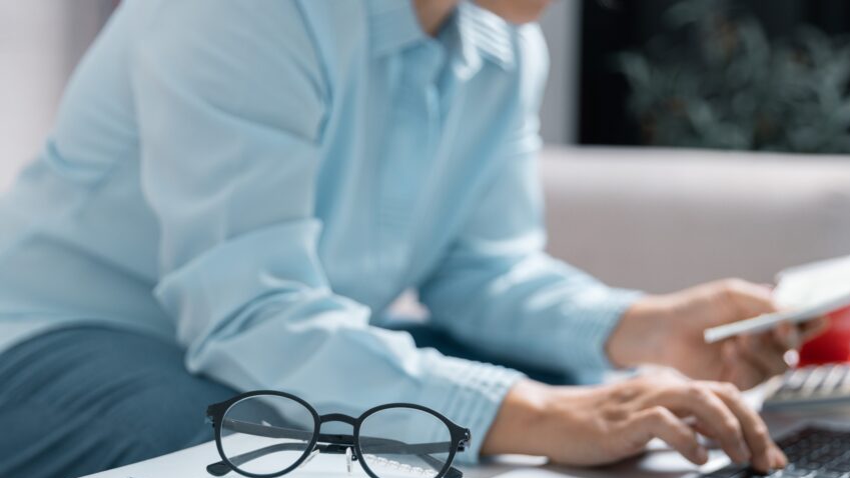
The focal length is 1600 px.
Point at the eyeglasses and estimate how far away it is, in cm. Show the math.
Location: (310, 432)
Edges: (214, 430), (465, 449)
Size in the image = √((465 - 214)² + (449 - 430)²) = 252 px
Real size ≈ 13.5 cm
Depth = focal length · real size / size in the image = 1600 · 13.5 / 252 = 85.7 cm
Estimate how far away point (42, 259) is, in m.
1.278
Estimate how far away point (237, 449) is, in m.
0.855
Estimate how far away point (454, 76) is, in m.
1.403
